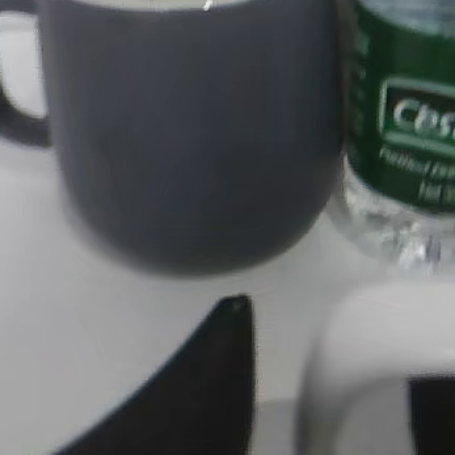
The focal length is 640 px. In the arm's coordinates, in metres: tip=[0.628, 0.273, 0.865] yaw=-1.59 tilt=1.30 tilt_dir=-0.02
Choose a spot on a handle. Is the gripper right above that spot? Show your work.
Handle: at (421, 329)
Going straight down, the gripper lands at: (324, 454)
Error right in the picture ≈ 0.015 m
Error up in the picture ≈ -0.010 m, ignoring height (the point only appears above the landing spot because of the viewpoint)
Picture right, in the arm's axes = (cos(yaw), sin(yaw)) = (cos(-1.59), sin(-1.59)) = (-0.019, -1.000)
Picture up, in the arm's axes = (-sin(yaw), cos(yaw)) = (1.000, -0.019)
Move = error right × picture right + error up × picture up = 0.015 × (-0.019, -1.000) + (-0.010) × (1.000, -0.019) = (-0.010, -0.015) m
New position = tip + move = (0.628, 0.273) + (-0.010, -0.015) = (0.618, 0.258) m
Distance to move = √((-0.010)² + (-0.015)²) = 0.018 m
Lined up (within 0.02 m)? 0.018 < 0.02, so yes
